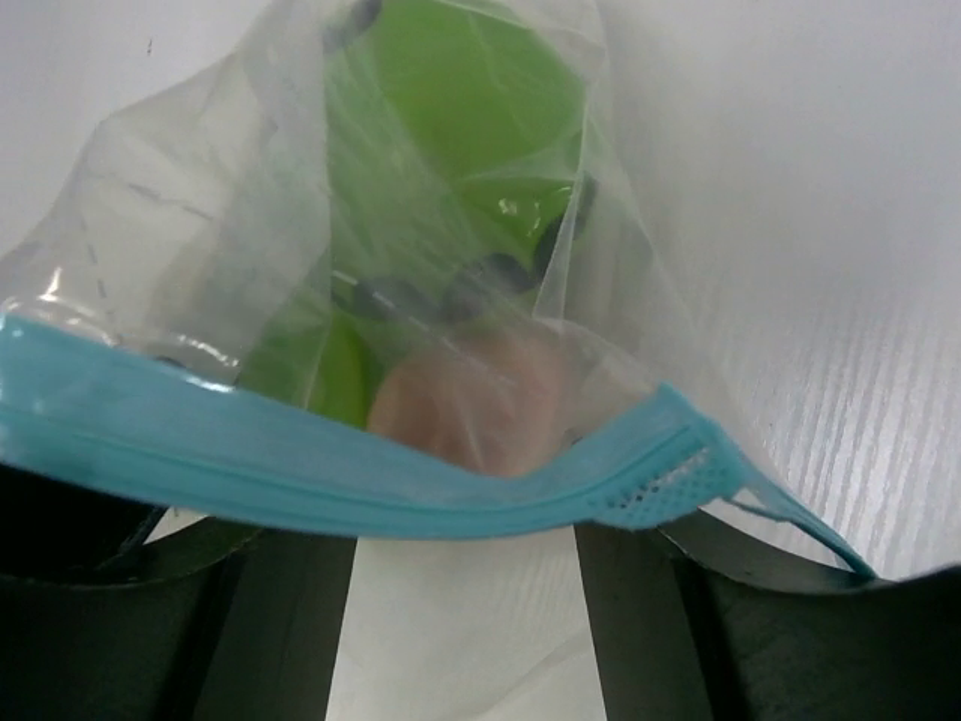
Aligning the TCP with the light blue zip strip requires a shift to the left.
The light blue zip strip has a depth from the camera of 7.6 cm.
